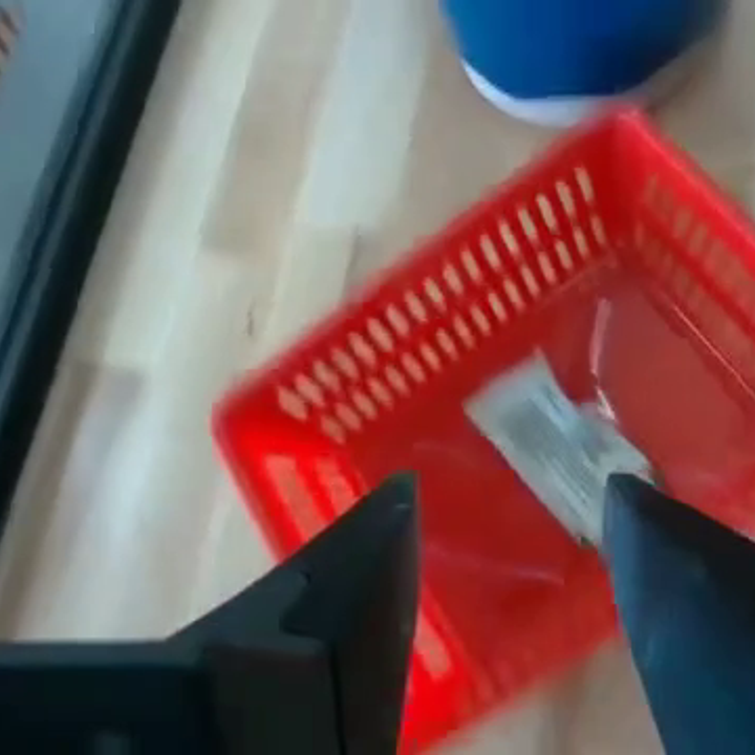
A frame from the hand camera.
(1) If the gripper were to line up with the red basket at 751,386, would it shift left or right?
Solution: Going by the photo, right.
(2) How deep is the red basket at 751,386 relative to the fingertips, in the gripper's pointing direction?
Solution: Approx. 9.9cm.
